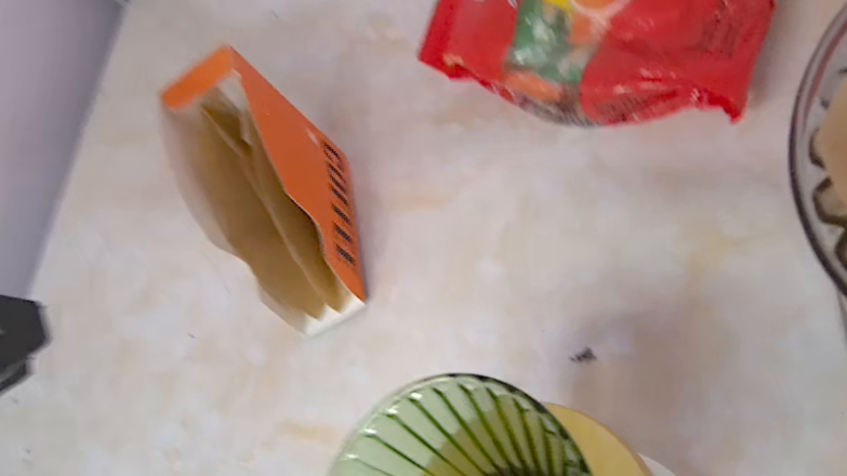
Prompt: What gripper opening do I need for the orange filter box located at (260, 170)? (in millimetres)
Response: 94 millimetres or so.

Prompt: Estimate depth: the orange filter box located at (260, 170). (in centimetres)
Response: About 40.1 centimetres.

